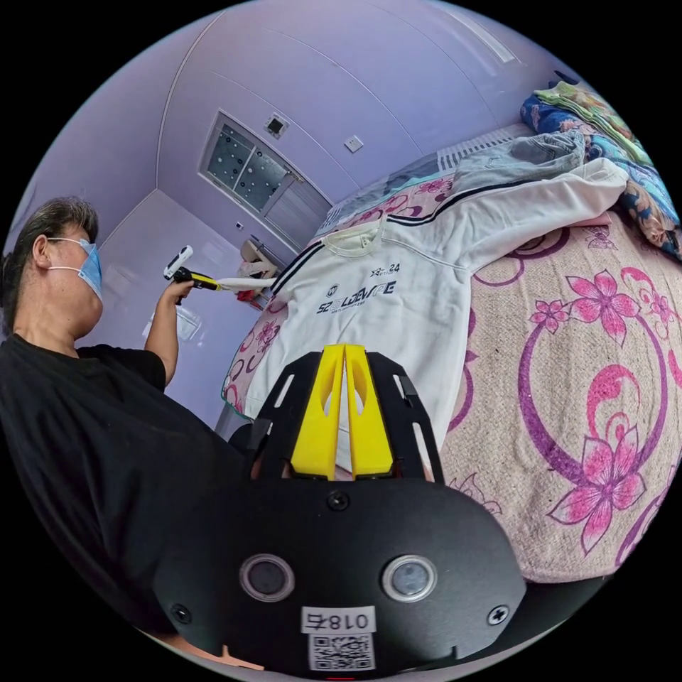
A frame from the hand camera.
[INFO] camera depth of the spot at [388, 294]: 0.46 m
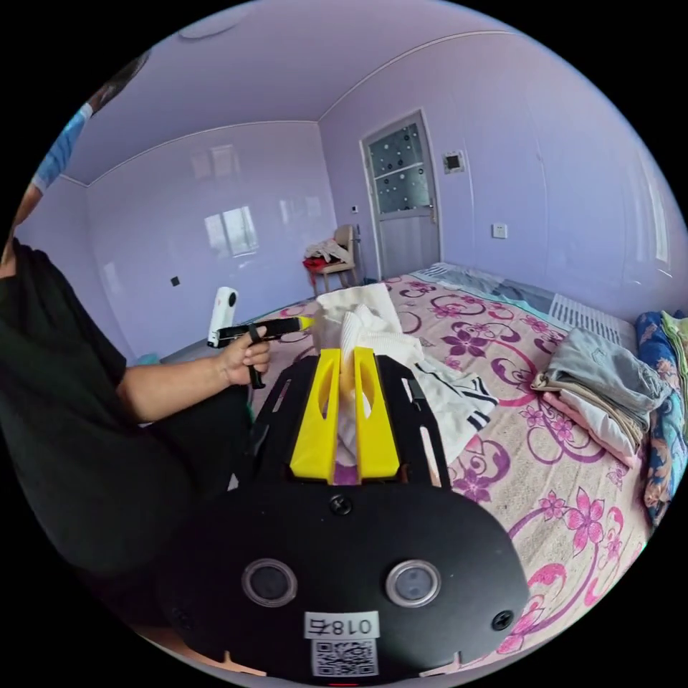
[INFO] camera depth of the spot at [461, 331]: 0.67 m
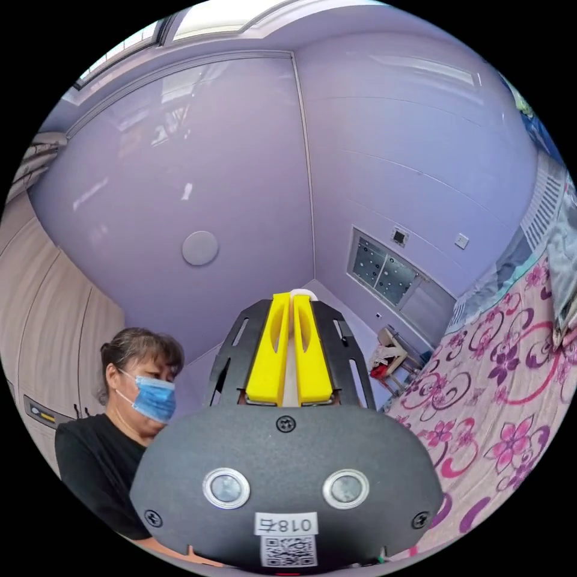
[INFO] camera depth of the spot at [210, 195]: 1.51 m
